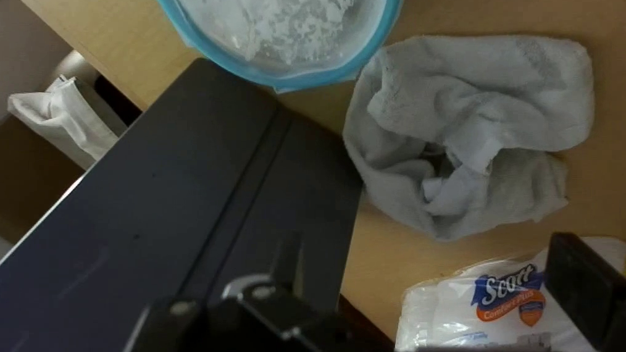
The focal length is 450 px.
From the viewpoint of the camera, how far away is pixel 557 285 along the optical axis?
0.477ft

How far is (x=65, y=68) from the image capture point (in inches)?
36.81

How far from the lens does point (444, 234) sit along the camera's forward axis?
404mm

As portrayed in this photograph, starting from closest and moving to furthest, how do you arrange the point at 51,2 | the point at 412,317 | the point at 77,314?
the point at 77,314, the point at 51,2, the point at 412,317

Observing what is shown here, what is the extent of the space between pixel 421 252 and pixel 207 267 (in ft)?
1.042

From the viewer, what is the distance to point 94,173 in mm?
313

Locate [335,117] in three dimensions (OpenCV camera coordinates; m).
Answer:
(0.022, -0.056, 0.434)

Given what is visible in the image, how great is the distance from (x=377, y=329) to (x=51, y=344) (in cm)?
56.0

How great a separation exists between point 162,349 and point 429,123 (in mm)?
290

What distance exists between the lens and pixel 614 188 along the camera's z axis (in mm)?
406

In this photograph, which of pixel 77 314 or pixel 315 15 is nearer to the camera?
pixel 77 314

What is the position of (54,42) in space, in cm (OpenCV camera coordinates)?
(-70.0, -36.2, 129.4)

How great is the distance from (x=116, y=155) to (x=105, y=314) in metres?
0.115

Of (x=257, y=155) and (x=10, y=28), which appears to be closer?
(x=257, y=155)

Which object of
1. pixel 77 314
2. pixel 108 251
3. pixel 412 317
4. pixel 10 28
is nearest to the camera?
pixel 77 314

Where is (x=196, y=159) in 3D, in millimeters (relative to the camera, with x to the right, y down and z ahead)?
(-90, -12, 356)

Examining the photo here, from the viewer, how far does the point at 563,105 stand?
1.087 feet

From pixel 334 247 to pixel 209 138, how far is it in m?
0.134

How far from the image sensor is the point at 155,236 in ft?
1.000

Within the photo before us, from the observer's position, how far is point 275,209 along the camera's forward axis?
361 mm

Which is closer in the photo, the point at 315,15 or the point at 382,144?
the point at 315,15

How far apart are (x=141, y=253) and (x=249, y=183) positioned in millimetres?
102

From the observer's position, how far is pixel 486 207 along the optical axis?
37.0 centimetres
